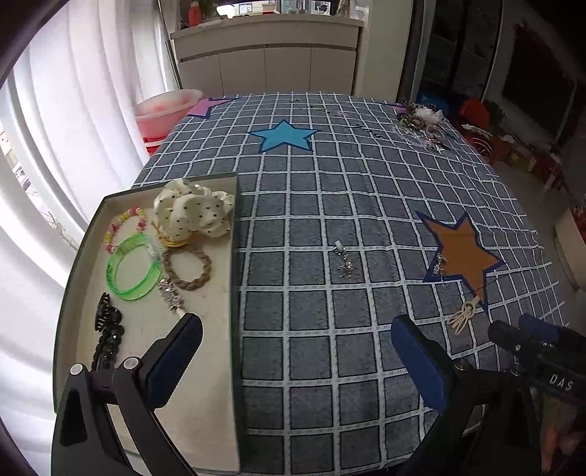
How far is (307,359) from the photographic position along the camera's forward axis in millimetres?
170

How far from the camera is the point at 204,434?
0.412 feet

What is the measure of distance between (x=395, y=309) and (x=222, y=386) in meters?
0.168

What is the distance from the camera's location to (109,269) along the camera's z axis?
0.191m

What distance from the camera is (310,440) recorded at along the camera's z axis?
0.130 metres

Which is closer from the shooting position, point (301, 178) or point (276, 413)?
point (276, 413)

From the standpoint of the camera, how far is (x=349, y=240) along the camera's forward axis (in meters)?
0.238

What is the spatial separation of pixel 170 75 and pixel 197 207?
144.3cm

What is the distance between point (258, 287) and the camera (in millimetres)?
206

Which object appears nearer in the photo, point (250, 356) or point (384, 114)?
point (250, 356)

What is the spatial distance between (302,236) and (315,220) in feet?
0.091

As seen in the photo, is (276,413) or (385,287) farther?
(385,287)

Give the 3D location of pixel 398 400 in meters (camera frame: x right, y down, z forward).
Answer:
(0.088, 0.127, 0.146)

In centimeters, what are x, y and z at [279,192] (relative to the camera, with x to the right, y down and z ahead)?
(-2.0, -7.3, 27.7)

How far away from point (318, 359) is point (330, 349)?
1.3 centimetres

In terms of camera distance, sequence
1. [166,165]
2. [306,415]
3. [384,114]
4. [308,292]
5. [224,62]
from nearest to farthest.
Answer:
[306,415] < [308,292] < [166,165] < [384,114] < [224,62]

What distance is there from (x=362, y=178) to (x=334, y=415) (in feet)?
0.934

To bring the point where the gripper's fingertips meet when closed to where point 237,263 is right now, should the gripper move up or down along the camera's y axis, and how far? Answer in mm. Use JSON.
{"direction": "up", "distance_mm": 23}

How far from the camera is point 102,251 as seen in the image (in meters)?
0.217

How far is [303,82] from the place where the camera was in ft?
3.868

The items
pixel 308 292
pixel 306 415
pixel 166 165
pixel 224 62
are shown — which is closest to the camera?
pixel 306 415

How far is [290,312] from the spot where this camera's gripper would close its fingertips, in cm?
6.5

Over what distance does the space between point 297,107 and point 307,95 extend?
4.38 inches

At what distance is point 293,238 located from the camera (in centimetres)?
23.6

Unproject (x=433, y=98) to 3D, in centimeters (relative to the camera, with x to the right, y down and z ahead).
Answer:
(100.7, -111.2, 114.0)

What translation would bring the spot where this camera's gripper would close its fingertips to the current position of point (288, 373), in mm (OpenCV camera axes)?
(-5, 64, 32)

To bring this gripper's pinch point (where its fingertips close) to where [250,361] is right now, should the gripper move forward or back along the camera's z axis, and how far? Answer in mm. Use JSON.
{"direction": "forward", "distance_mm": 37}
